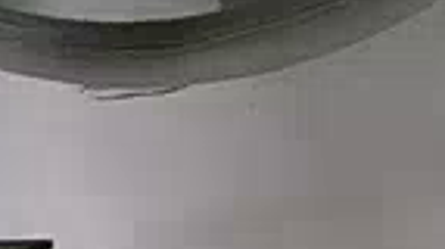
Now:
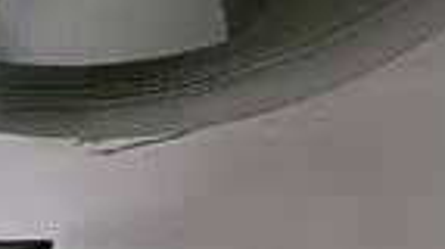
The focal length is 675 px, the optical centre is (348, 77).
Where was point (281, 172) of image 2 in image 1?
[257, 131]
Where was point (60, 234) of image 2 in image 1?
[59, 170]
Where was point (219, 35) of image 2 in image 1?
[212, 6]
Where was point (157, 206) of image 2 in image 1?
[146, 152]
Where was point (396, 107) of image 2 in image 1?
[362, 83]
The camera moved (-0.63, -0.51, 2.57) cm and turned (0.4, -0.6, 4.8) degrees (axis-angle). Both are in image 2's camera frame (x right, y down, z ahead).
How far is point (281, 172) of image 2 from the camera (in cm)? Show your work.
Same point in image 1: (257, 131)
Lens distortion: small
Without the rotation = (257, 131) rotated by (-0.4, 0.6, -4.8) degrees = (269, 143)
Disparity in y = 143 − 172 = -29 px
Pixels from centre = 143 − 77 = 66 px
Depth = (focal length × move down − pixels from centre × move ahead) ÷ disparity = (675 × (-0.51) − 66 × 2.57) ÷ (-29) = (-344.25 − 169.62) ÷ (-29) = -513.87 ÷ (-29) = 17.7 cm
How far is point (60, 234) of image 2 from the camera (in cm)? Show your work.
Same point in image 1: (59, 170)
Lens distortion: small
Without the rotation = (59, 170) rotated by (-0.4, 0.6, -4.8) degrees = (76, 198)
Disparity in y = 198 − 234 = -36 px
Pixels from centre = 198 − 77 = 121 px
Depth = (focal length × move down − pixels from centre × move ahead) ÷ disparity = (675 × (-0.51) − 121 × 2.57) ÷ (-36) = (-344.25 − 310.97) ÷ (-36) = -655.22 ÷ (-36) = 18.2 cm
